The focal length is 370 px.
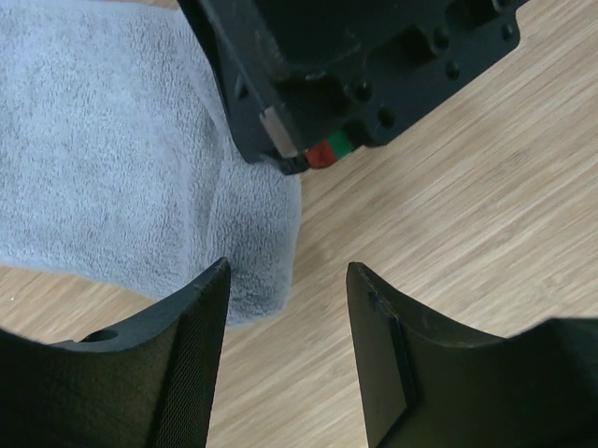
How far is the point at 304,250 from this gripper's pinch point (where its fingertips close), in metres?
0.04

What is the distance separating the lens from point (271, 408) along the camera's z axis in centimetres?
20.4

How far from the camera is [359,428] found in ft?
0.66

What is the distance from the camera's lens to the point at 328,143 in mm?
66

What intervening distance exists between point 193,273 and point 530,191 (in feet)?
0.55

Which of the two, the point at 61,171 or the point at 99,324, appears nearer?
the point at 61,171

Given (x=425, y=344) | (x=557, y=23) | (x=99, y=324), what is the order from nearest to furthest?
1. (x=425, y=344)
2. (x=557, y=23)
3. (x=99, y=324)

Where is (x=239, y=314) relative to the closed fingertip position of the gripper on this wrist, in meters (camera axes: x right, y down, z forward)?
(-0.025, 0.023, 0.024)

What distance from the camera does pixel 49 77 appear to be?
17.1cm

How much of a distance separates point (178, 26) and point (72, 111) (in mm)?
66

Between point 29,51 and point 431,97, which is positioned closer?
point 431,97

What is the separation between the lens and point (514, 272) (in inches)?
7.12

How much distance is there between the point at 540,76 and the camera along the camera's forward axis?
0.549ft

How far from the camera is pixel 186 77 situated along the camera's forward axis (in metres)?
0.16

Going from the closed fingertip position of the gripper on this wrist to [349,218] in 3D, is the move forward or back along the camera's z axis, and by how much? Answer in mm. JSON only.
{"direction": "forward", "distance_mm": 36}

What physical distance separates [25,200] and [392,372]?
0.625 feet

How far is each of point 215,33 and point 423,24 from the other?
0.07m

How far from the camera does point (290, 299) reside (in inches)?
7.64

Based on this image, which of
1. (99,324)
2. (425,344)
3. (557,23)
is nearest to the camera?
(425,344)

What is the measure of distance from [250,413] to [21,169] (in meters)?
0.17

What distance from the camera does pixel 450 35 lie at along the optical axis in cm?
6.9

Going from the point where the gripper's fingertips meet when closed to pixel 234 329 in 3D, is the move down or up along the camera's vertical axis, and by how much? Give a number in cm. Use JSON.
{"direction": "down", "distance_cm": 3.8}

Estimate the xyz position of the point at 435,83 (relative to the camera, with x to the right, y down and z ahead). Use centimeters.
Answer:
(2.6, -2.7, 6.9)

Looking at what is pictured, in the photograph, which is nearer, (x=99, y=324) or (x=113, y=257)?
(x=113, y=257)

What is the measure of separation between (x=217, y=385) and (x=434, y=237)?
0.14 metres

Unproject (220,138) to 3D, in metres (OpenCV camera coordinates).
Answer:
(-0.036, -0.039, 0.165)

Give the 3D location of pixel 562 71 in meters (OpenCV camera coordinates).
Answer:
(0.120, -0.071, 0.166)
